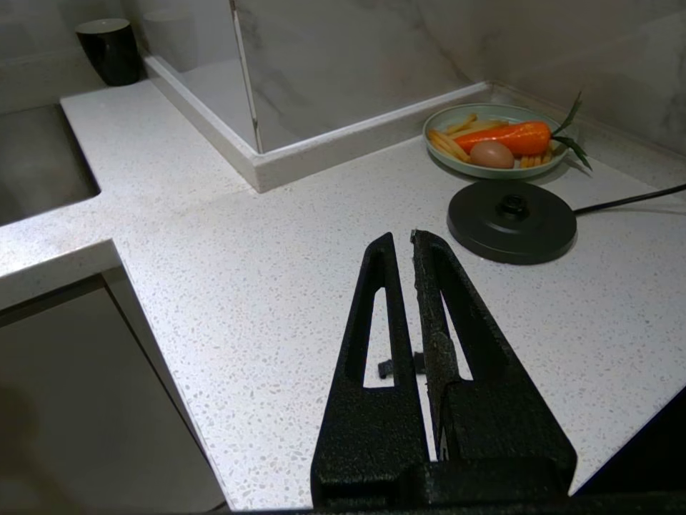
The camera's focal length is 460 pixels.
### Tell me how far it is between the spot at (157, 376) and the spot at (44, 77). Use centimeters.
62

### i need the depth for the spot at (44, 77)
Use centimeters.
91

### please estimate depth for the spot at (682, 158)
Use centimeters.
54

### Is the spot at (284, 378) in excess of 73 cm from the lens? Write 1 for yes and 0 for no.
0

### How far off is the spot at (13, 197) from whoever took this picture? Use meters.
0.92

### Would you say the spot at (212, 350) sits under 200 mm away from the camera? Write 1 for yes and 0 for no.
0

